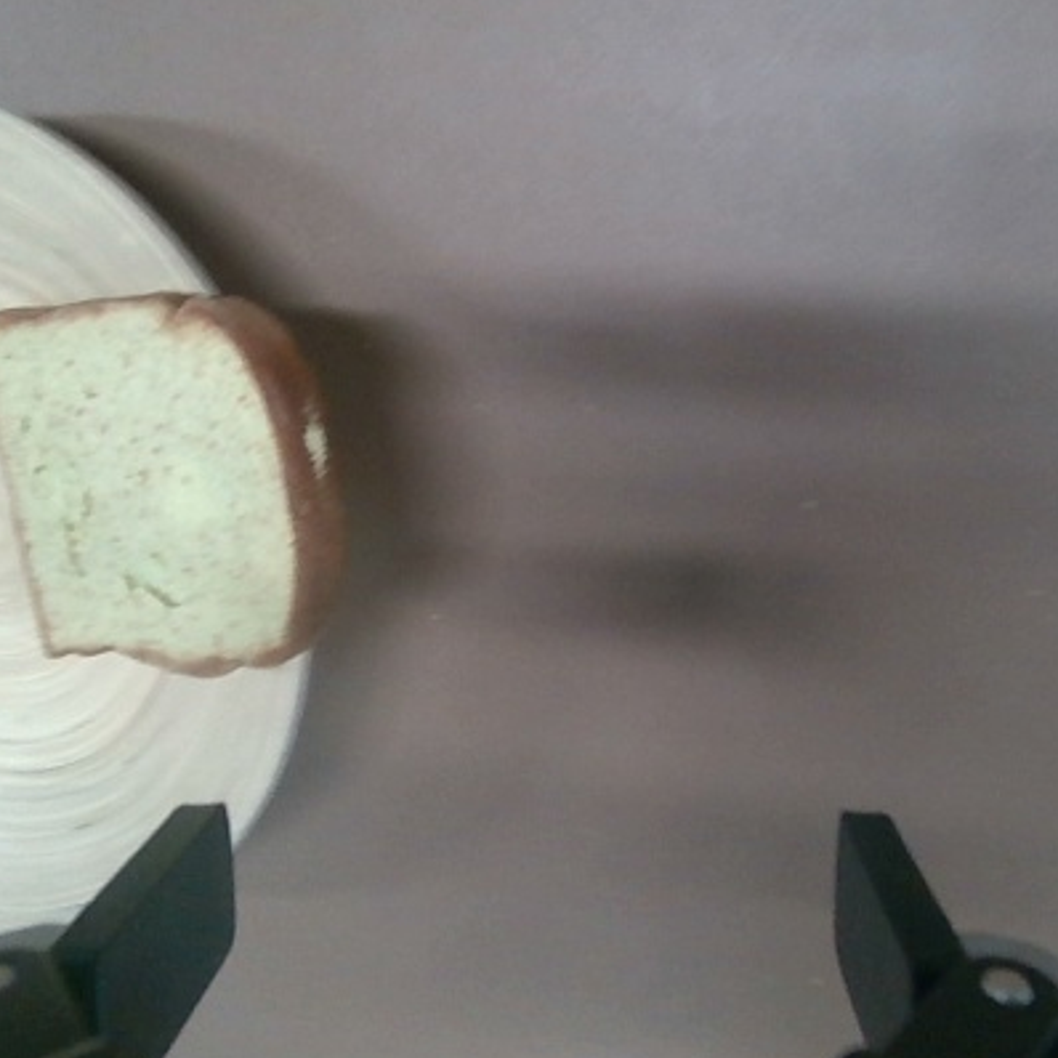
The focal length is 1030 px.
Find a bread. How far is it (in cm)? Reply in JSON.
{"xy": [160, 437], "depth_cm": 29.6}
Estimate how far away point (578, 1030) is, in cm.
41.0
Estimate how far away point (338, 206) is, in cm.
34.4
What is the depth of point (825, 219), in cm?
32.0
